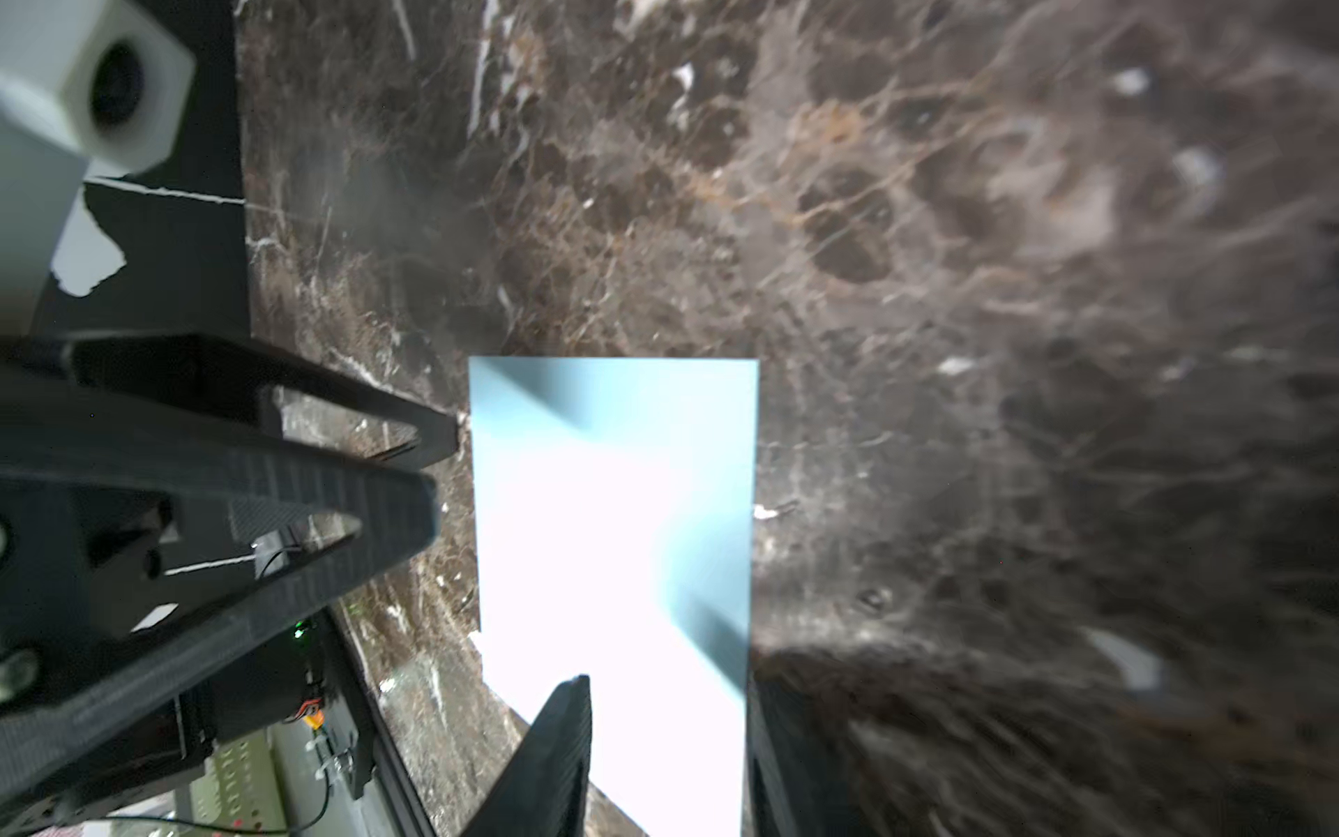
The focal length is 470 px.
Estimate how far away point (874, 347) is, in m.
0.078
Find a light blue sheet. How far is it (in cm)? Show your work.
Location: (611, 443)
Opposite edges: (608, 795), (613, 359)
Size in pixels = √((613 - 608)² + (795 - 359)²) = 436 px
Actual size ≈ 11.7 cm
Distance from the camera = focal length × actual size / size in pixels = 470 × 11.7 / 436 = 12.6 cm
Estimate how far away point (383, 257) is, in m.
0.214
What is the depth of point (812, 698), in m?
0.091
